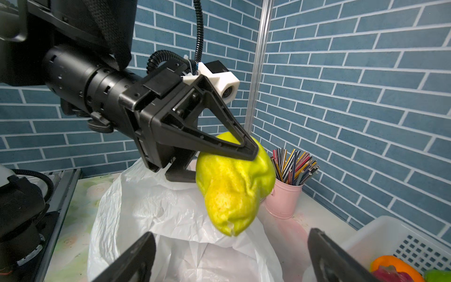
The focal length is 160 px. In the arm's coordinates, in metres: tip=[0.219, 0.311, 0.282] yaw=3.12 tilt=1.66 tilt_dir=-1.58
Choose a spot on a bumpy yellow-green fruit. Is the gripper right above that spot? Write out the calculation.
Bumpy yellow-green fruit: at (234, 186)
Where the gripper would land: (227, 238)
Offset right in the image ≈ 0.002 m
Offset up in the image ≈ 0.022 m
Image right, in the arm's axes = (cos(yaw), sin(yaw)) = (cos(3.12), sin(3.12)) = (-1.000, 0.022)
Image up, in the arm's axes = (-sin(yaw), cos(yaw)) = (-0.022, -1.000)
Move = offset right · image right + offset up · image up = 0.002 · (-1.000, 0.022) + 0.022 · (-0.022, -1.000) = (-0.002, -0.022) m
Target = tip + move = (0.219, 0.311) + (-0.002, -0.022) = (0.217, 0.289) m
Distance to move = √((-0.002)² + (-0.022)²) = 0.022 m
Lined up (within 0.02 m)? 0.022 ≥ 0.02, so no
